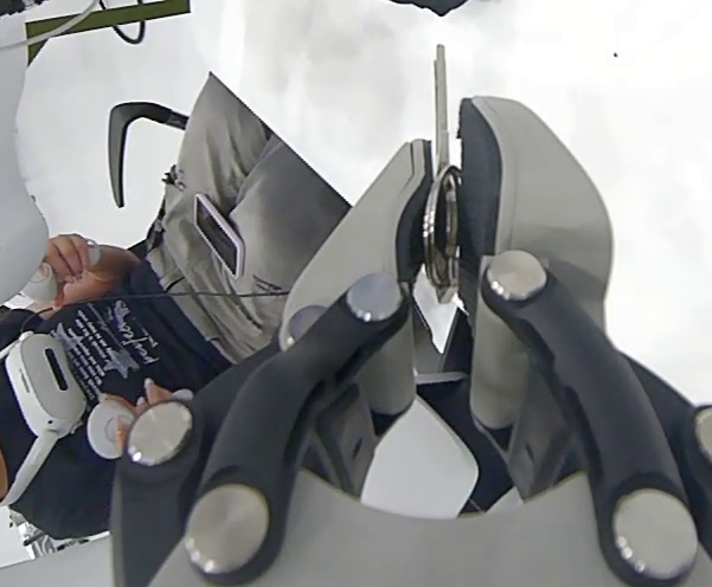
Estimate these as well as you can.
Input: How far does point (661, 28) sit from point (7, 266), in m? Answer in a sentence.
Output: As the crow flies, point (7, 266) to point (661, 28) is 0.589 m.
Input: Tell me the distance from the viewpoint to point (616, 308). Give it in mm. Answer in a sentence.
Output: Relative to the camera, point (616, 308) sits at a depth of 366 mm.
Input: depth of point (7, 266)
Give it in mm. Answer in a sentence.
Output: The depth of point (7, 266) is 582 mm.
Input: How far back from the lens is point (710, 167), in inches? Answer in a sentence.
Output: Point (710, 167) sits 10.5 in from the camera.
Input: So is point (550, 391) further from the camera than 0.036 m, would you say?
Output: yes
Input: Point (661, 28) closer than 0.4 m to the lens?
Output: yes
